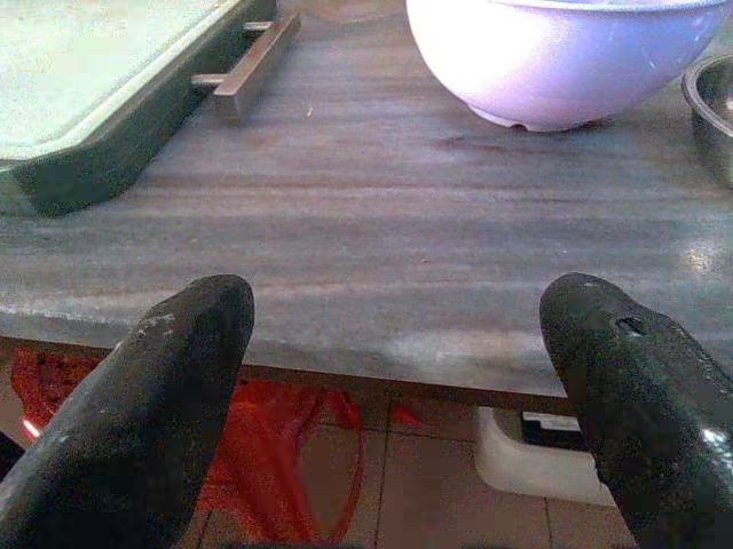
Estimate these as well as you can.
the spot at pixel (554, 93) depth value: 180 mm
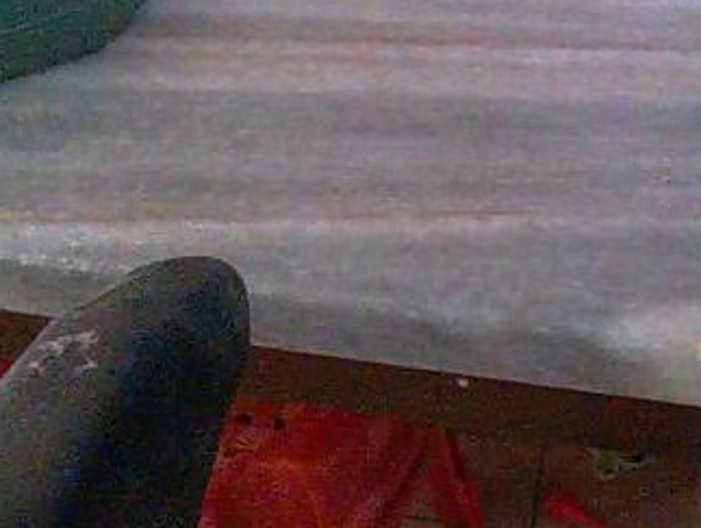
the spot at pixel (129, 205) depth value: 165 mm
